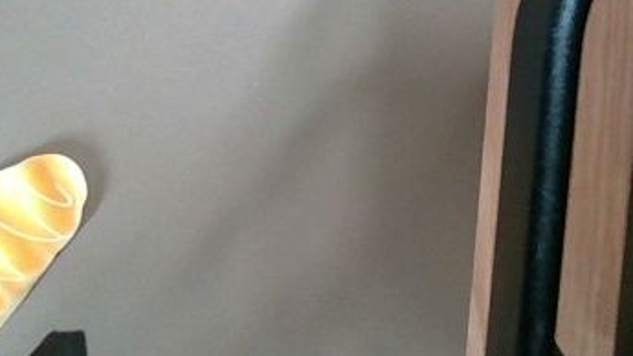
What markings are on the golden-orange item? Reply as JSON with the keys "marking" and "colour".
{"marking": "curved lines", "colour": "white"}
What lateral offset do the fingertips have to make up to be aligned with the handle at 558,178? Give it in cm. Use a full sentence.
The TCP must translate sideways to align with the handle at 558,178, by 4.5 cm right.
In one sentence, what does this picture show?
A plain grey surface has part of a golden, bread-like item at its left edge and a wood-toned object with a black bar along the right.
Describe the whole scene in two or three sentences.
Most of the view is a smooth grey surface with soft shadows across it. A golden-orange item that looks like bread or pastry pokes in from the left, with a small dark shape below it at the bottom edge. On the right is something with a wood-like finish and a glossy black bar running from top to bottom.
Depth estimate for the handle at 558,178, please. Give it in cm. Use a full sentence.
From the lens, the handle at 558,178 is about 11.0 cm away.
